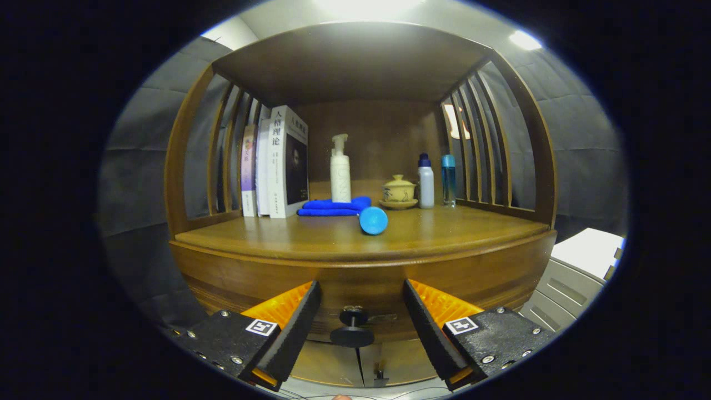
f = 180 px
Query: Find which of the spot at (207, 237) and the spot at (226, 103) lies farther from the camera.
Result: The spot at (226, 103)
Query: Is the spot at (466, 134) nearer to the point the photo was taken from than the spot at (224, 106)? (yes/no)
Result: No
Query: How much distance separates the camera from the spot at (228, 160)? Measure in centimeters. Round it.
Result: 29 centimetres
